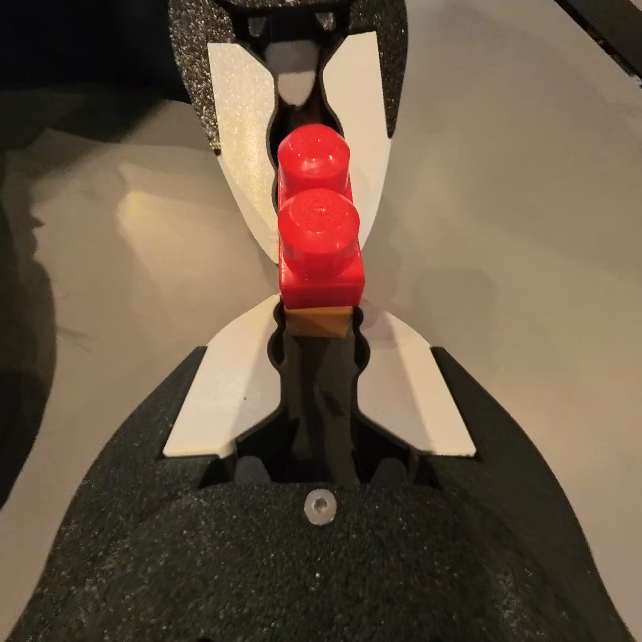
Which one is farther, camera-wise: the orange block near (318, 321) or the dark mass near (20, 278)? the dark mass
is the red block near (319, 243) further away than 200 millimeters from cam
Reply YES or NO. NO
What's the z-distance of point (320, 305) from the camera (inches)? 4.3 inches
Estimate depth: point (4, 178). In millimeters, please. 175 millimeters
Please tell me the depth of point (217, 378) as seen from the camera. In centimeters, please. 8.0 centimeters
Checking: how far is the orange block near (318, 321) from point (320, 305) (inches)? 0.6 inches
